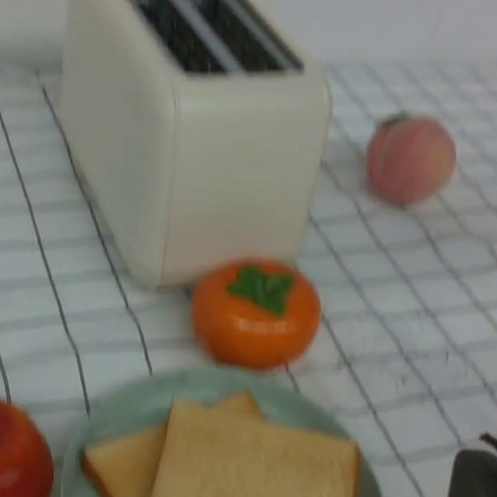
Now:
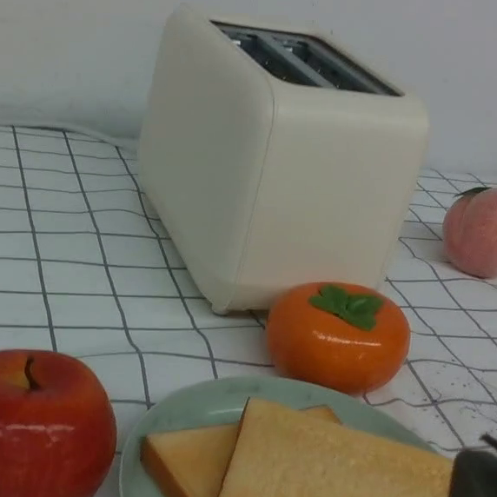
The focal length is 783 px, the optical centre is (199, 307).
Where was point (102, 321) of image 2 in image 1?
[40, 313]
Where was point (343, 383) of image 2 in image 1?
[262, 363]
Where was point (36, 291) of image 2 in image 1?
out of view
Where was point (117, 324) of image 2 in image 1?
[55, 314]
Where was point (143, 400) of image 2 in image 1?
[82, 401]
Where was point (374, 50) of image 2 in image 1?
out of view
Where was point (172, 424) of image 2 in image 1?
[107, 428]
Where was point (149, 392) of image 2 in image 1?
[86, 391]
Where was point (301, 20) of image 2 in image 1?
out of view
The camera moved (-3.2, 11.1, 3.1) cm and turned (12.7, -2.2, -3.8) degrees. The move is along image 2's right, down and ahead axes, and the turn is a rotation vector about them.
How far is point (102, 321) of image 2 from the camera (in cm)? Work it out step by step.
Match in image 1: (40, 313)
Lens distortion: small
Corrected for the turn = (40, 313) rotated by (-12.7, 2.2, 3.8) degrees = (62, 479)
Shift in y = 479 − 321 = 158 px
Pixels from centre = 479 − 307 = 172 px
Depth = (focal length × move down − pixels from centre × move ahead) / shift = (783 × 11.1 − 172 × 3.1) / 158 = (8691.3 − 533.2) / 158 = 8158.1 / 158 = 51.6 cm
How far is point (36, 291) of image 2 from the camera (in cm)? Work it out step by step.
Match in image 1: out of view, so can't triangulate
Estimated depth ≈ 52.2 cm
